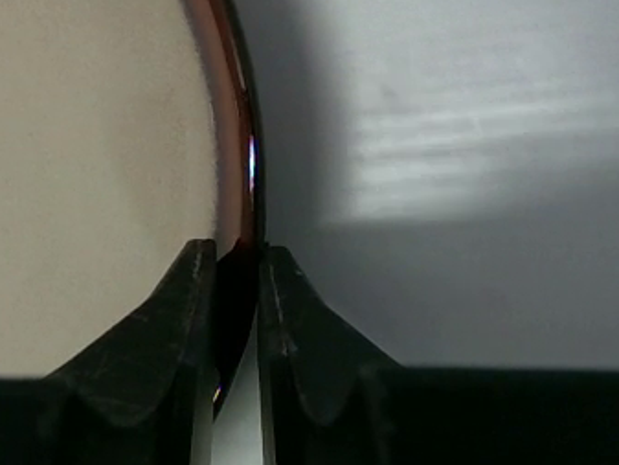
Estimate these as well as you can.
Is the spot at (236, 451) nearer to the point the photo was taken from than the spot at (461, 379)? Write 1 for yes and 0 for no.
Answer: 0
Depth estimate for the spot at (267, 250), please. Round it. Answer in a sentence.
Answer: Seen from the camera, the spot at (267, 250) lies at a depth of 14cm.
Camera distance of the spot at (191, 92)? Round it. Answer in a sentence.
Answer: The range from the camera to the spot at (191, 92) is 15cm.
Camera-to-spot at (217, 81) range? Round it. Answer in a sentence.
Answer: From where the picture was taken, the spot at (217, 81) is about 15cm away.
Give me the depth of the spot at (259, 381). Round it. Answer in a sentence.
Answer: Looking through the camera, the spot at (259, 381) is about 16cm away.
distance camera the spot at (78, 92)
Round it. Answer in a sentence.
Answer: The distance from the camera to the spot at (78, 92) comes out to 17cm.
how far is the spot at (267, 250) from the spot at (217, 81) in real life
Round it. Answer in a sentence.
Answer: Taking depth into account, the spot at (217, 81) and the spot at (267, 250) are 4cm apart.
